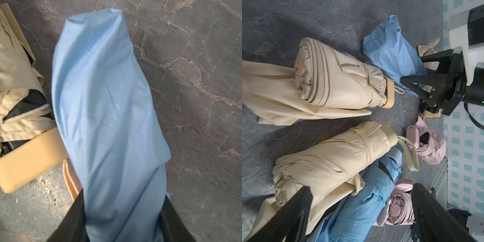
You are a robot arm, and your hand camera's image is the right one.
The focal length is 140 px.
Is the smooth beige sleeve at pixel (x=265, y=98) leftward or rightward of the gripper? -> left
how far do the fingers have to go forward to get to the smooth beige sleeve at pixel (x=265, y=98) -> 62 mm
